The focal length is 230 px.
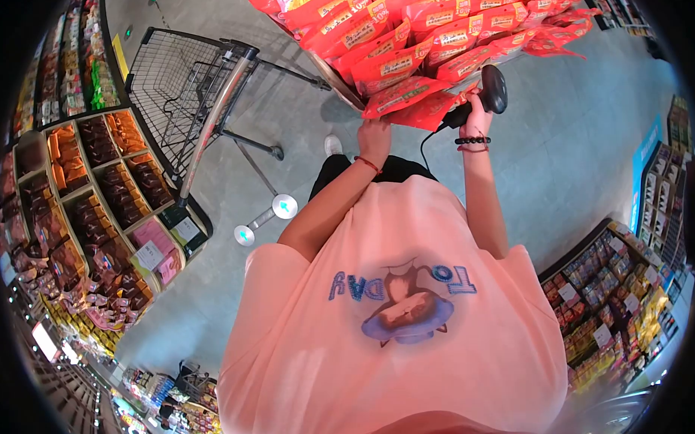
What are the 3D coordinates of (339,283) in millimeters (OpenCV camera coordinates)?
(-8, 65, 218)

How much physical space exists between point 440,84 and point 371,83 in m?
0.127

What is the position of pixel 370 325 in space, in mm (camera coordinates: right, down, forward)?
(19, 92, 180)

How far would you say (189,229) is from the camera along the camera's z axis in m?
1.368

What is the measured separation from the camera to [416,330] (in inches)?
6.41

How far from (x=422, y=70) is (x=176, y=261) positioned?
5.561 feet

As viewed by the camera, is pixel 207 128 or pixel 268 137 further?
pixel 268 137

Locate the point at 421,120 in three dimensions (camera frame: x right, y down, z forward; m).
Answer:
(0.120, -0.156, 0.340)

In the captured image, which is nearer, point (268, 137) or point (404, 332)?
point (404, 332)

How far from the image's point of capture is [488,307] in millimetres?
176

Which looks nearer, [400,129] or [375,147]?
[375,147]

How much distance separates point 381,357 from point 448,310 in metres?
0.070

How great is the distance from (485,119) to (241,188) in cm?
153.1

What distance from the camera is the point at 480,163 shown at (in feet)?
1.142

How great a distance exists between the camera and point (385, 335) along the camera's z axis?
6.73 inches

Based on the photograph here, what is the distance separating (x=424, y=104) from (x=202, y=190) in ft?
5.563

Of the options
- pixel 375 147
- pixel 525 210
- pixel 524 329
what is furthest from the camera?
pixel 525 210

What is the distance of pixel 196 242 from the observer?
1391mm

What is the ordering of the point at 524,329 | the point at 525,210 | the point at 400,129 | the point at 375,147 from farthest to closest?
the point at 525,210 > the point at 400,129 > the point at 375,147 > the point at 524,329

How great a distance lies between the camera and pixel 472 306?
0.582ft

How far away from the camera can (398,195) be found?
1.212ft

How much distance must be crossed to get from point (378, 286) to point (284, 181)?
4.393 feet

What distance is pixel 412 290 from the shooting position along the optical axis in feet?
0.667
